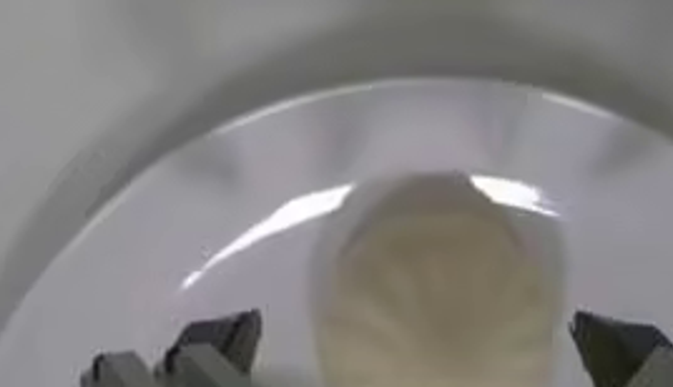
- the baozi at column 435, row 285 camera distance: 28.0 cm
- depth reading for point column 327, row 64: 28.8 cm
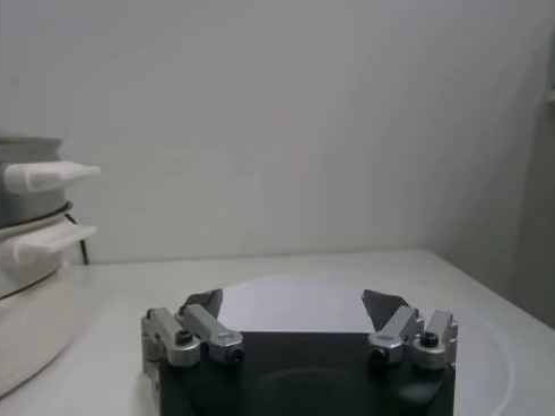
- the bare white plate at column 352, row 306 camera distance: 44.9 cm
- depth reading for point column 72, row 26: 59.6 cm
